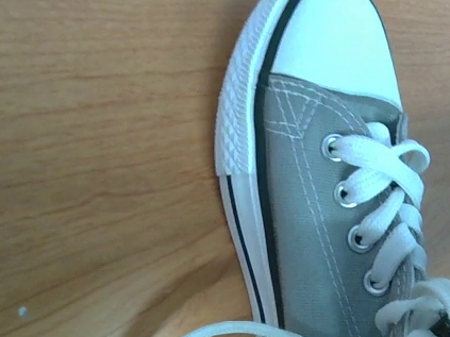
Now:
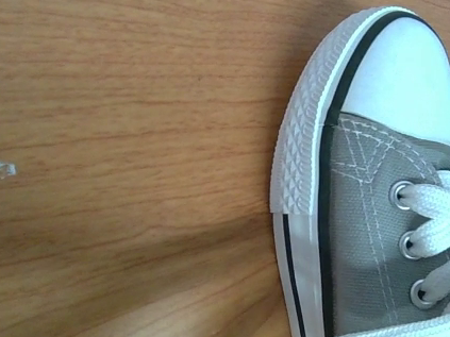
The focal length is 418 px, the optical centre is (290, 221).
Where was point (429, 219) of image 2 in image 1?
[358, 168]
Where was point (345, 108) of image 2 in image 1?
[274, 70]
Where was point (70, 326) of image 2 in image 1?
[26, 290]
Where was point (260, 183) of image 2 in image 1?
[204, 149]
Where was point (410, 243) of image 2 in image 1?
[344, 193]
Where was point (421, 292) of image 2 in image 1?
[358, 237]
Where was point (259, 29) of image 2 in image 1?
[192, 0]
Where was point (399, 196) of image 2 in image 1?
[330, 148]
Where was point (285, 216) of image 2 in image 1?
[228, 177]
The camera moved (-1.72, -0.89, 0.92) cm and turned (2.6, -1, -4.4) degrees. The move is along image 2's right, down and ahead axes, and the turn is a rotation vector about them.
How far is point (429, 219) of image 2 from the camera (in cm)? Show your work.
Match in image 1: (358, 168)
Lens distortion: small
Without the rotation = (358, 168) rotated by (-2.6, 1, 4.4) degrees = (368, 193)
Parallax in x = 368 - 429 = -61 px
Pixels from centre = 368 - 290 = 78 px
Depth = (focal length * move right - pixels from centre * move ahead) / parallax = (418 * (-1.72) - 78 * 0.92) / (-61) = (-718.96 - 71.76) / (-61) = -790.72 / (-61) = 13.0 cm
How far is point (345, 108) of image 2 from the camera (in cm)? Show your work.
Match in image 1: (274, 70)
Lens distortion: small
Without the rotation = (274, 70) rotated by (-2.6, 1, 4.4) degrees = (292, 91)
Parallax in x = 292 - 345 = -53 px
Pixels from centre = 292 - 290 = 2 px
Depth = (focal length * move right - pixels from centre * move ahead) / parallax = (418 * (-1.72) - 2 * 0.92) / (-53) = (-718.96 - 1.84) / (-53) = -720.8 / (-53) = 13.6 cm
